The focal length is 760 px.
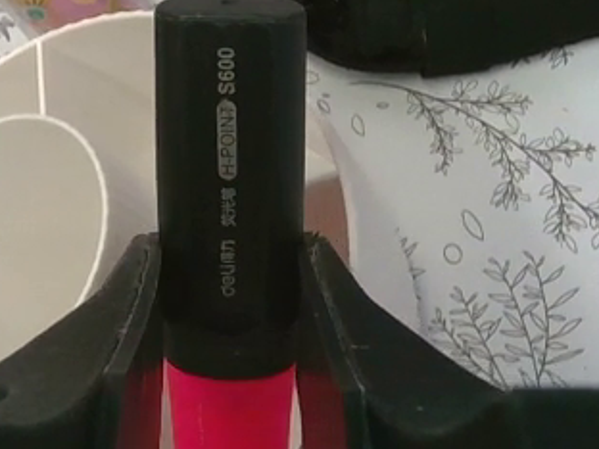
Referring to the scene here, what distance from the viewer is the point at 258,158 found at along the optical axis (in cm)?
12.4

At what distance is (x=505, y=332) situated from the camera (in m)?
0.231

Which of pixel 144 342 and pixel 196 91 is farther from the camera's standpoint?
pixel 196 91

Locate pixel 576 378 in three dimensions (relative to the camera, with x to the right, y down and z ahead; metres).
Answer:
(0.077, 0.043, 0.221)

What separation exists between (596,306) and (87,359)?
0.583 ft

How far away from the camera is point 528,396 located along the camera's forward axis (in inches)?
1.57

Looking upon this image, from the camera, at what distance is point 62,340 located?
0.300 feet

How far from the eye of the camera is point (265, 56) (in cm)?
11.8

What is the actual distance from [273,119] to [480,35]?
14.4cm

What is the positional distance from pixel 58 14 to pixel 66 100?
0.259ft

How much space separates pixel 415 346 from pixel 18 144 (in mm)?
110

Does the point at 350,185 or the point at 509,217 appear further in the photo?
the point at 509,217

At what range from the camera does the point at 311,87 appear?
284 mm

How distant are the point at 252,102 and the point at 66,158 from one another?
0.193ft

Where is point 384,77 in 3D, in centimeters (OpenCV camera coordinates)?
(3.1, -5.4, 27.5)

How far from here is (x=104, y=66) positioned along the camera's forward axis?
0.683 feet

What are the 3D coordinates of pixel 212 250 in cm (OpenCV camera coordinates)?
(-1.5, 0.4, 13.0)

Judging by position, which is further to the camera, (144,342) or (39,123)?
(39,123)

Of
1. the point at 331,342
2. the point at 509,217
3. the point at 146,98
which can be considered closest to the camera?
the point at 331,342

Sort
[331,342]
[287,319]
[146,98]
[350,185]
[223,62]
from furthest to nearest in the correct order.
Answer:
[146,98] → [350,185] → [287,319] → [223,62] → [331,342]

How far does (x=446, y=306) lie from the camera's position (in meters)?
0.240

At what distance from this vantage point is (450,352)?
0.235 meters

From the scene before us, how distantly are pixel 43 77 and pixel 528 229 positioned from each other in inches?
5.99
